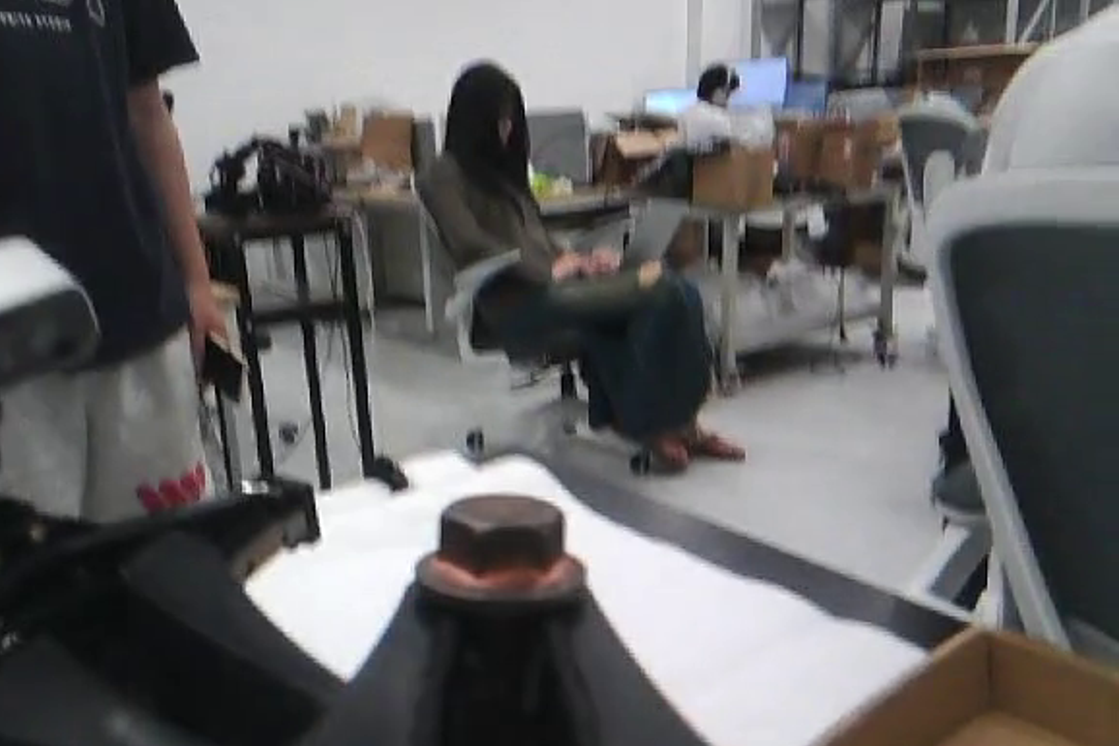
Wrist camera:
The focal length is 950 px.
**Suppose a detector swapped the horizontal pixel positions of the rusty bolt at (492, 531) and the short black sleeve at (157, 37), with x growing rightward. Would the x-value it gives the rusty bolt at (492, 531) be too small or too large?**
too small

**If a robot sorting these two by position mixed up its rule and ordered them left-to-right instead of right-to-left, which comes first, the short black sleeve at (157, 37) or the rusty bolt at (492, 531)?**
the short black sleeve

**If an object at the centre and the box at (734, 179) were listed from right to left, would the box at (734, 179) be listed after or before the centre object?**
before

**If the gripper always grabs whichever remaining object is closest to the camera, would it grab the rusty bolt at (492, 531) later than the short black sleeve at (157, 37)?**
no

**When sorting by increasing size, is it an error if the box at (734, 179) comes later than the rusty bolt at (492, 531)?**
no

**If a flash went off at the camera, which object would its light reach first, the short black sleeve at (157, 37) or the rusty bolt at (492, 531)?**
the rusty bolt

